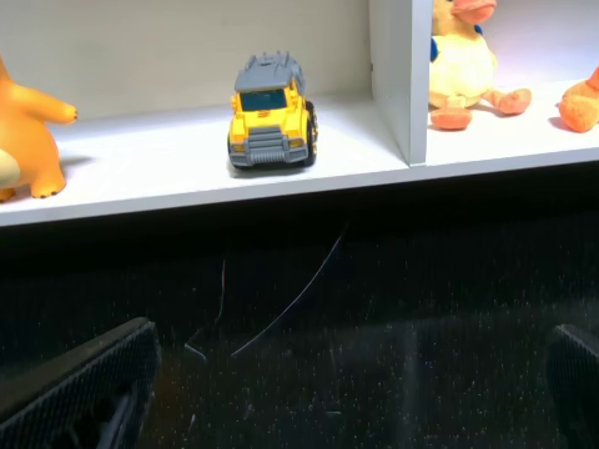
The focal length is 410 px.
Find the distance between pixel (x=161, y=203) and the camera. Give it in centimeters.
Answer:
About 30.9 centimeters from the camera.
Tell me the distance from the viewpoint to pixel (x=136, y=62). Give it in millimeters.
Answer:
Somewhere near 452 millimeters.
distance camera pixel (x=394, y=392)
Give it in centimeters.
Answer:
Close to 24.8 centimeters.
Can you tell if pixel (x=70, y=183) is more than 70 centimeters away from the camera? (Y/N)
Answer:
N
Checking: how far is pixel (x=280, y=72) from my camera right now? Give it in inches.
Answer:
Maybe 11.5 inches.
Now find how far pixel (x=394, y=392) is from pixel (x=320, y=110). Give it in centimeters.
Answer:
Best guess: 28.3 centimeters.
